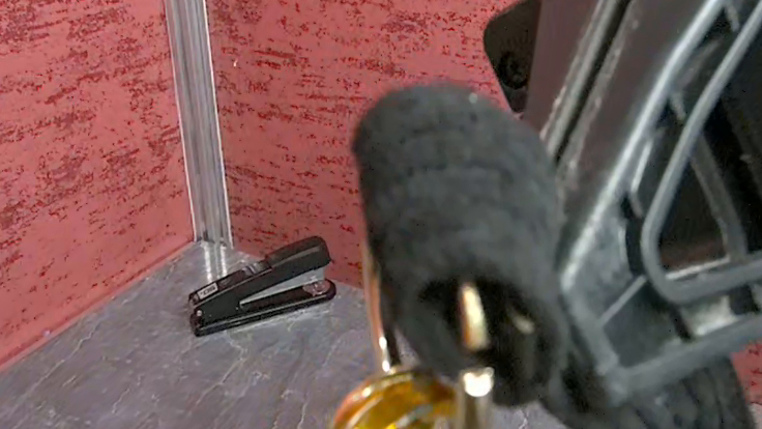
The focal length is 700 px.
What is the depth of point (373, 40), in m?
0.727
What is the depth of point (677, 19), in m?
0.088
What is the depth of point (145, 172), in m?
0.808
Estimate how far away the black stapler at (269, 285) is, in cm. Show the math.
Physical span ≈ 14.5 cm
Edge pixels: (190, 312), (327, 266)
Apparent span = √((327 − 190)² + (312 − 266)²) = 145 px
Depth = focal length × physical span / apparent span = 700 × 14.5 / 145 = 70.0 cm
